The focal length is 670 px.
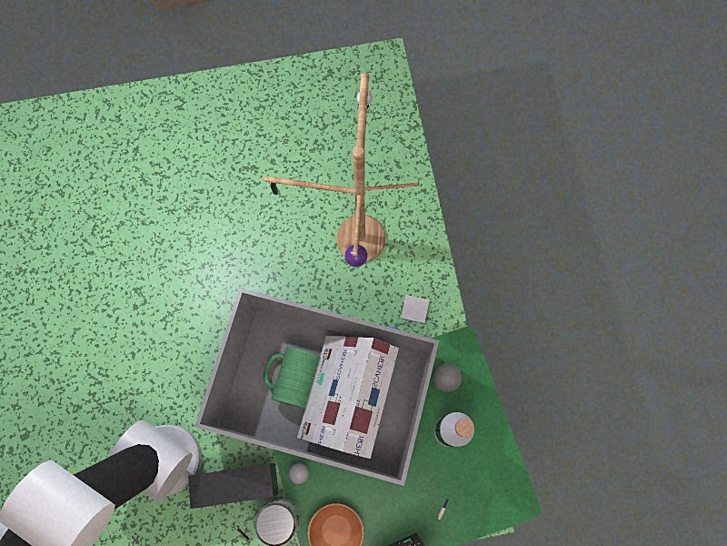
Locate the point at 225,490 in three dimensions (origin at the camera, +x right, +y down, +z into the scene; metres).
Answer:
(-0.254, 0.402, 1.243)

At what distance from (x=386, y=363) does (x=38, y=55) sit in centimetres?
209.0

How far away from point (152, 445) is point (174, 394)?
19.1 centimetres

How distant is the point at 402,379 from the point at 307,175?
49.1cm

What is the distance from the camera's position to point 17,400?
1365 millimetres

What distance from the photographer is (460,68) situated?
2540 mm

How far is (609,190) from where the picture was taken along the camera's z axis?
2.413 metres

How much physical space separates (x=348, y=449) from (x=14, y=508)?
522 mm

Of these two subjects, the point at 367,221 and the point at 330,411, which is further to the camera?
the point at 367,221

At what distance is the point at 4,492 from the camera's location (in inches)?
51.96

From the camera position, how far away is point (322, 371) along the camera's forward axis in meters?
1.317

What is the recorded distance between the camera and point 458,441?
3.885 ft

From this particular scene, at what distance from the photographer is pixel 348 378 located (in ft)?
4.067

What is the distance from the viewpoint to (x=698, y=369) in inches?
88.57

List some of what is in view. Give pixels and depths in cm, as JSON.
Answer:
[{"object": "ball", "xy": [358, 258], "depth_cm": 114.7}, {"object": "block", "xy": [233, 486], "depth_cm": 124.5}, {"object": "tile", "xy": [414, 308], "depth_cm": 140.3}]

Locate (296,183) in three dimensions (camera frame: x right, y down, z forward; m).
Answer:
(-0.115, -0.154, 1.157)

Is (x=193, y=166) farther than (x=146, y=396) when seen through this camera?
Yes

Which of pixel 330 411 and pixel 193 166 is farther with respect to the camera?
pixel 193 166
